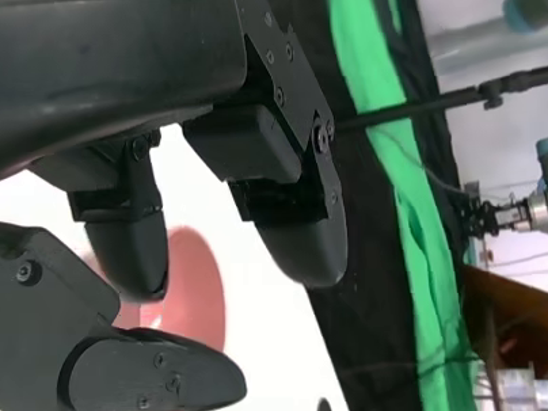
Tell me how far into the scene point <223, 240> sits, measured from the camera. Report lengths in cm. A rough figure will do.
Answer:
53 cm
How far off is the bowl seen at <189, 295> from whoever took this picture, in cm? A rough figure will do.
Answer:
38 cm
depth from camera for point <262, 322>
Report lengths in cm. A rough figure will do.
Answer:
57 cm
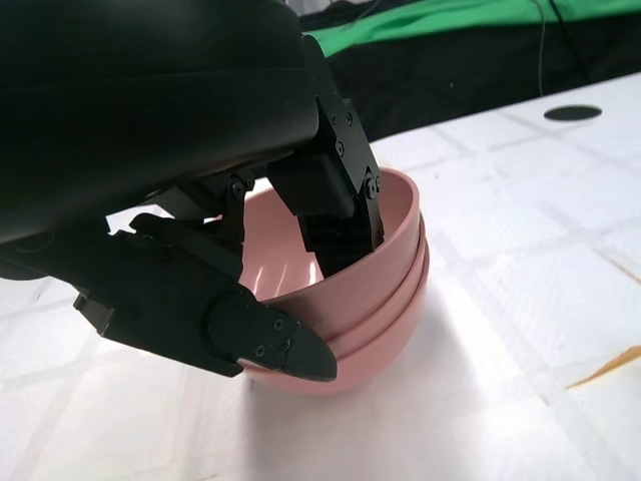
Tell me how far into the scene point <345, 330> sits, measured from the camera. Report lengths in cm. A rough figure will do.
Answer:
14 cm
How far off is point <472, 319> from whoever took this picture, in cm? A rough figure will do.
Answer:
23 cm
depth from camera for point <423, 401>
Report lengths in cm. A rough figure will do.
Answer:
19 cm
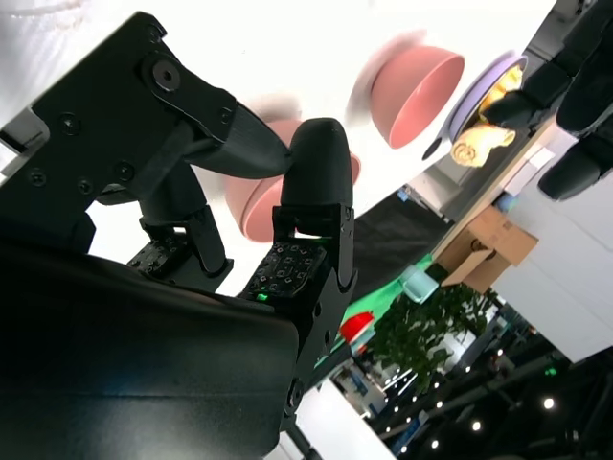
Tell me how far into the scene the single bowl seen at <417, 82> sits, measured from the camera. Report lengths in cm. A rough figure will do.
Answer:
37 cm
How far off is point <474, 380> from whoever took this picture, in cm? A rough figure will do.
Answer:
500 cm
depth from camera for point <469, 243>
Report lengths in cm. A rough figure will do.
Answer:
183 cm
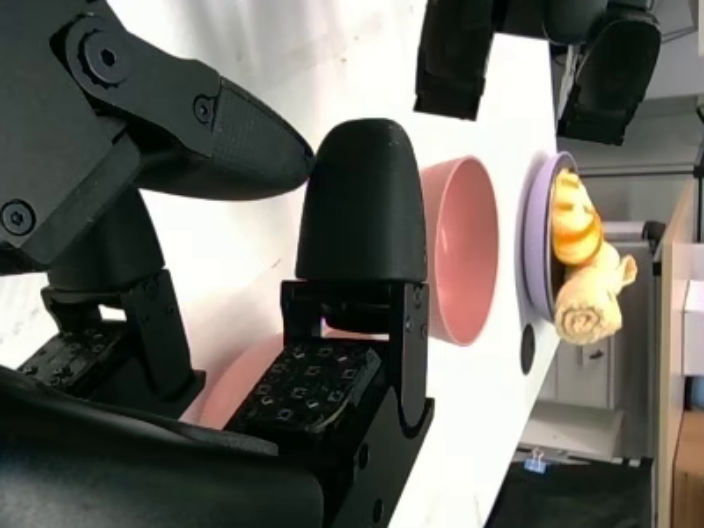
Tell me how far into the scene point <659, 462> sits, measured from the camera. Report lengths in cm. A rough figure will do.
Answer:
161 cm
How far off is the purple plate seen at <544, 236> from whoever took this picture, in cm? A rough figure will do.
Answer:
71 cm
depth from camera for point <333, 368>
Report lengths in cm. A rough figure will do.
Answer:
13 cm
